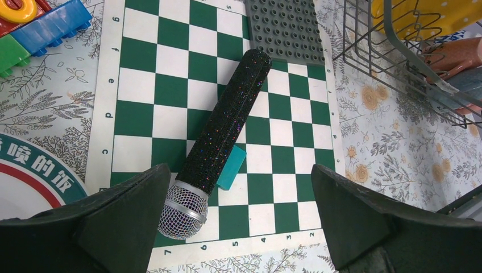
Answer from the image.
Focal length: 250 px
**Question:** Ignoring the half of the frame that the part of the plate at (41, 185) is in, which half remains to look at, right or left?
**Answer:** right

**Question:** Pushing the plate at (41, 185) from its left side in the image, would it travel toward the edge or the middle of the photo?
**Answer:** the middle

